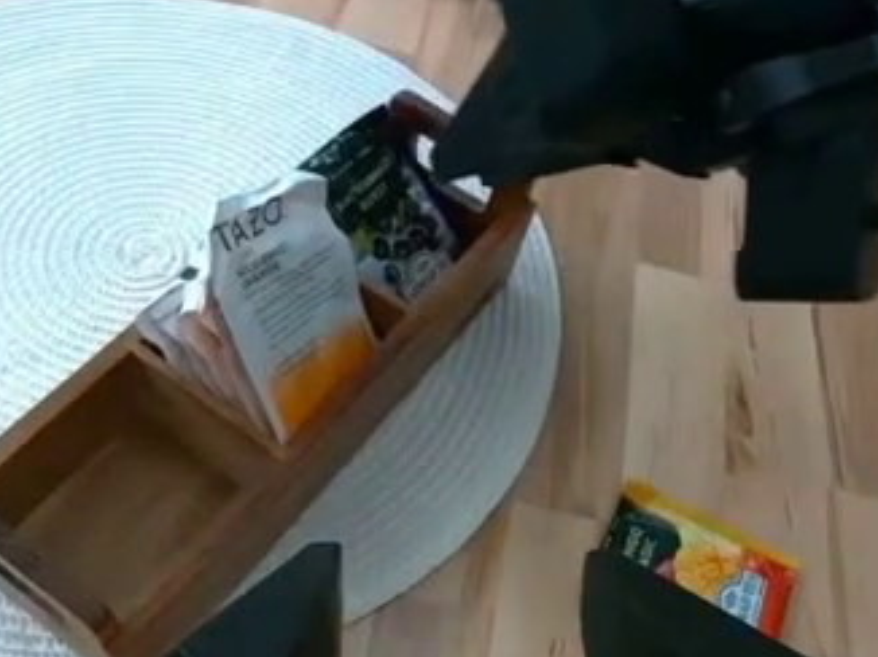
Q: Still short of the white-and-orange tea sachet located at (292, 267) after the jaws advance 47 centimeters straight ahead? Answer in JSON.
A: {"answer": false}
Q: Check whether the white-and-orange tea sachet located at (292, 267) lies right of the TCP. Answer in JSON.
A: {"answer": false}
